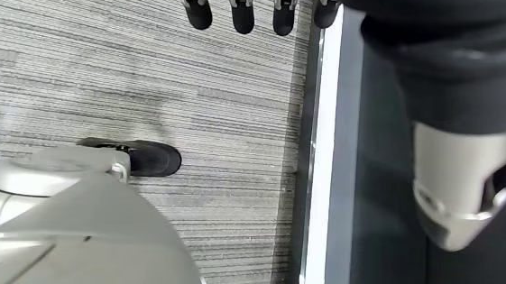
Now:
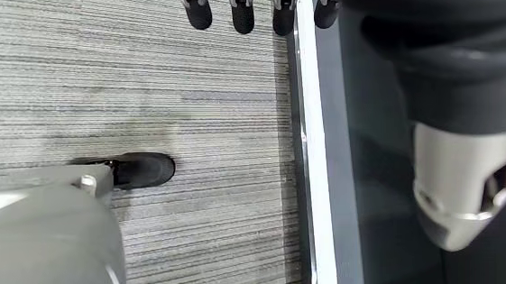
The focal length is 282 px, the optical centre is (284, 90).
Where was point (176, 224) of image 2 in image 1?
[174, 216]
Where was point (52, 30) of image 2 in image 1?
[85, 7]
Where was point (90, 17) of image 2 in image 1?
[123, 1]
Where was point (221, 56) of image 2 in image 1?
[242, 58]
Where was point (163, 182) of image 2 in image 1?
[168, 174]
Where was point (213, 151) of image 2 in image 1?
[220, 150]
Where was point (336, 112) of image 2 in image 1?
[348, 133]
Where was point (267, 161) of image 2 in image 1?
[270, 169]
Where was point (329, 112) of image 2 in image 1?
[341, 132]
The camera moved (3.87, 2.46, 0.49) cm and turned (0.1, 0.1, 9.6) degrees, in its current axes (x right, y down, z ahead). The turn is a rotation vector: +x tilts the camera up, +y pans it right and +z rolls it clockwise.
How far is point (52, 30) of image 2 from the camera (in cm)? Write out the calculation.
Same point in image 1: (85, 7)
Lens distortion: small
With the camera's turn undone = (85, 7) rotated by (-0.1, -0.1, -9.6) degrees = (73, 42)
Parallax in x = 73 - 52 = 21 px
Pixels from centre = 73 - 284 = -211 px
Depth = (focal length · move right - pixels from centre · move ahead) / parallax = (282 · 3.87 - (-211) · 0.49) / 21 = (1091.34 - (-103.39)) / 21 = 1194.73 / 21 = 56.9 cm
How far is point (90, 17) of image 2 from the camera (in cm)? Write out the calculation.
Same point in image 1: (123, 1)
Lens distortion: small
With the camera's turn undone = (123, 1) rotated by (-0.1, -0.1, -9.6) degrees = (110, 30)
Parallax in x = 110 - 90 = 20 px
Pixels from centre = 110 - 284 = -174 px
Depth = (focal length · move right - pixels from centre · move ahead) / parallax = (282 · 3.87 - (-174) · 0.49) / 20 = (1091.34 - (-85.26)) / 20 = 1176.6 / 20 = 58.8 cm
